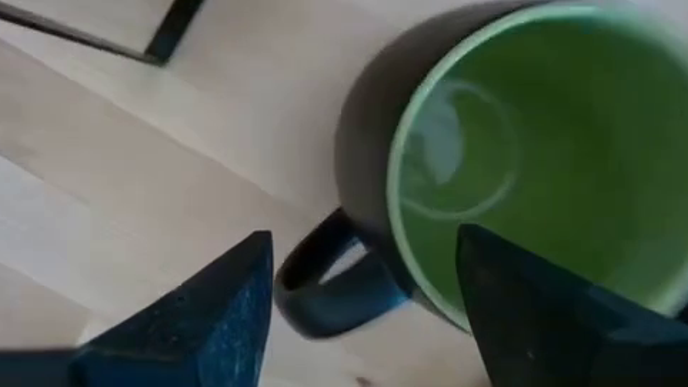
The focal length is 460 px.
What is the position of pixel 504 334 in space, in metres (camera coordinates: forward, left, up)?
(0.084, -0.028, -0.025)

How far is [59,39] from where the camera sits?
0.199 metres

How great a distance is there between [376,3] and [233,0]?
63 mm

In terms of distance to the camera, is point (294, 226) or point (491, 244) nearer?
point (491, 244)

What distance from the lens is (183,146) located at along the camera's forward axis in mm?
209

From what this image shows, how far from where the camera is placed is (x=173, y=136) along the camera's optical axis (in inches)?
8.18

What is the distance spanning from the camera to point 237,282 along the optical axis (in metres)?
0.078

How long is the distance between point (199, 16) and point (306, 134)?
71 millimetres

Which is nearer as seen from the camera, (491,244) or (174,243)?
(491,244)

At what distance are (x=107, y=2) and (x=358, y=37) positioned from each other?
0.113 metres

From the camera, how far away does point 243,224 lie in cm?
21.5

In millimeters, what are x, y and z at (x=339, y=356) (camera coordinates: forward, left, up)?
(227, 3, -79)

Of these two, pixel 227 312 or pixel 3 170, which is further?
pixel 3 170

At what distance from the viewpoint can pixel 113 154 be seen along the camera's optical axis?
207 mm

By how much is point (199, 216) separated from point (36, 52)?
104mm

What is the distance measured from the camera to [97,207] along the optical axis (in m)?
0.210

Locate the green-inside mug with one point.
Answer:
(547, 156)

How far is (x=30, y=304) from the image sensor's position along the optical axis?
0.215 meters
